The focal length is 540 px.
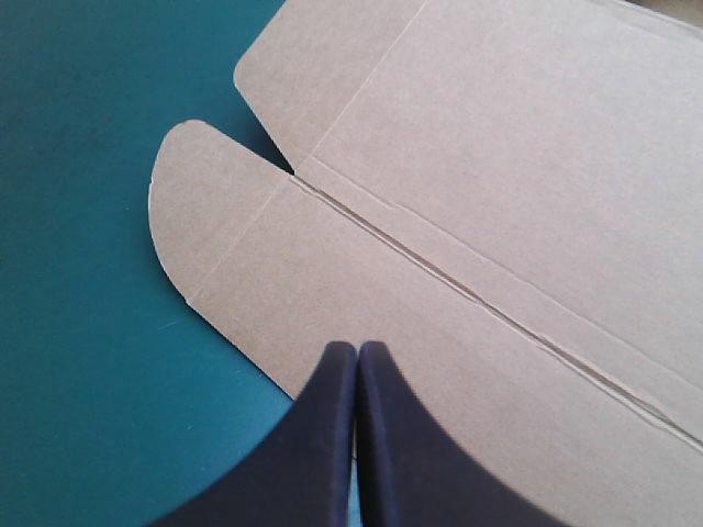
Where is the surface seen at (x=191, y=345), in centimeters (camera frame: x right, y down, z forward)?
(-9.0, 6.1, 30.9)

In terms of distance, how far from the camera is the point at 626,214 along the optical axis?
0.274 meters

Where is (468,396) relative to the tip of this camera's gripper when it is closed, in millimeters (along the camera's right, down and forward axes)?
(56, 45, 141)

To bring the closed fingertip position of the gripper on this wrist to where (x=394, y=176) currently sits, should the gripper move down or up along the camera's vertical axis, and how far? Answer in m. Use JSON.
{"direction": "up", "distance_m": 0.068}

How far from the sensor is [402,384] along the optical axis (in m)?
0.098

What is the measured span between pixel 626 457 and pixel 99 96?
16.78 inches

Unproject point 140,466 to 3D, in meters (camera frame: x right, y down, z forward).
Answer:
(-0.106, 0.115, 0.276)

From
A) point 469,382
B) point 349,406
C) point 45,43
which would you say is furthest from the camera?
point 45,43

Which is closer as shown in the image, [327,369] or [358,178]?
[327,369]

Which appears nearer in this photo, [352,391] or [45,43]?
[352,391]

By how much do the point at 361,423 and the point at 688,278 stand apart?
8.88 inches

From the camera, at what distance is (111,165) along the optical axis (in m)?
0.393

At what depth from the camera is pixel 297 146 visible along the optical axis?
13.34 inches

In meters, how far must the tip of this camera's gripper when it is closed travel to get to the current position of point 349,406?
0.031

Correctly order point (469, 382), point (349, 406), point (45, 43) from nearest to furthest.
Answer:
point (349, 406) → point (469, 382) → point (45, 43)

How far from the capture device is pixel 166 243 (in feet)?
1.111

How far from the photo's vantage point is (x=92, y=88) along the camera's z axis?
17.22 inches

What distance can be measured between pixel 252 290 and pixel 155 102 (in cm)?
19.1

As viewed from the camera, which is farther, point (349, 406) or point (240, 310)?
point (240, 310)

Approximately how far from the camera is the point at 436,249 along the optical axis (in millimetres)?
293

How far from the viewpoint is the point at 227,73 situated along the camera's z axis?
0.408 m

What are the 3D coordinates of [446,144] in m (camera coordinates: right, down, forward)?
(0.055, -0.054, 0.313)

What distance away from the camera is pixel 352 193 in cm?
31.7

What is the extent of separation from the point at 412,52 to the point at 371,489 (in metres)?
0.305

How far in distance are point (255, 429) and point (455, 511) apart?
23.5 cm

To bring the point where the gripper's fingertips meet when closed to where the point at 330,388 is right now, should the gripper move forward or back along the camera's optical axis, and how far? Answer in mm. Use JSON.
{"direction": "back", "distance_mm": 27}

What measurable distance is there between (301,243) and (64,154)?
215mm
